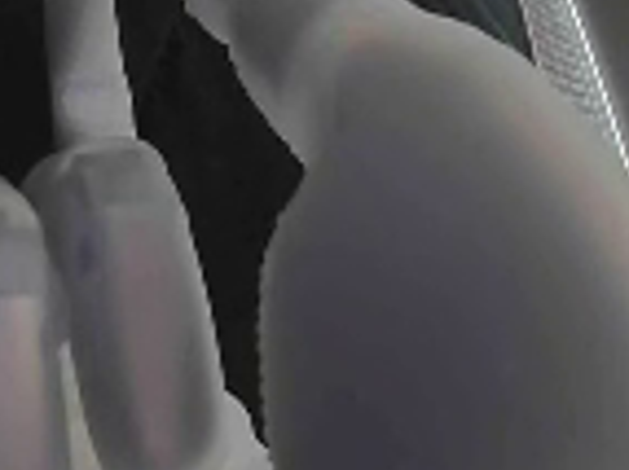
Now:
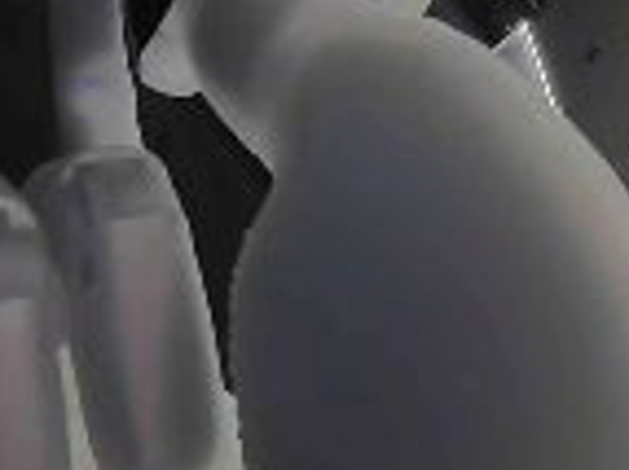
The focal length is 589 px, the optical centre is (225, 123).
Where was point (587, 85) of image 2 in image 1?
out of view
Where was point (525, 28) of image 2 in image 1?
out of view
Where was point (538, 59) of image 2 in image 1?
out of view
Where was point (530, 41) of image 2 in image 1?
out of view
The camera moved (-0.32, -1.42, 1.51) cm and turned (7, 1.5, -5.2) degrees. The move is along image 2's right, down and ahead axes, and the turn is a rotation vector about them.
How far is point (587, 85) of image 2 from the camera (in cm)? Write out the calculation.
Same point in image 1: out of view, so can't triangulate
Estimated depth ≈ 207.9 cm
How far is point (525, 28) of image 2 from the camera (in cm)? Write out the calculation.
Same point in image 1: out of view, so can't triangulate
Estimated depth ≈ 264.9 cm
